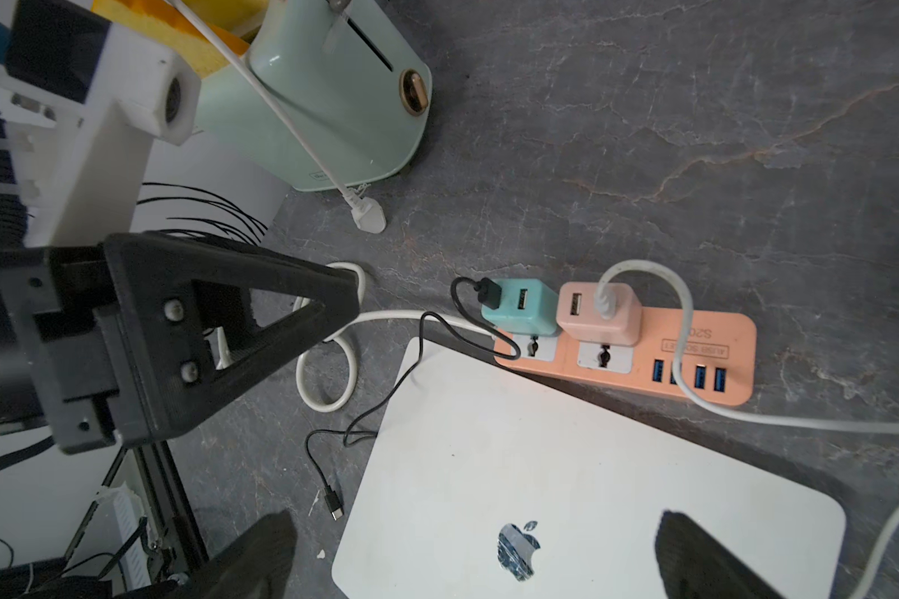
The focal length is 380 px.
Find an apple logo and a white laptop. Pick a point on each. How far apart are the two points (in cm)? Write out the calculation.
Apple logo: at (519, 543), depth ~ 25.7 cm
White laptop: at (519, 490), depth ~ 26.6 cm
Offset across the image ~ 3.1 cm
Depth offset = 26.6 - 25.7 = 0.9 cm
Distance = sqrt(offset across the image**2 + depth offset**2) = sqrt(3.1**2 + 0.9**2) = 3.2 cm
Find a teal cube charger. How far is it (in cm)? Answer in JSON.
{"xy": [527, 310], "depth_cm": 22.6}
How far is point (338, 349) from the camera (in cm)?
41.2
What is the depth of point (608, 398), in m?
0.264
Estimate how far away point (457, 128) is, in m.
0.403
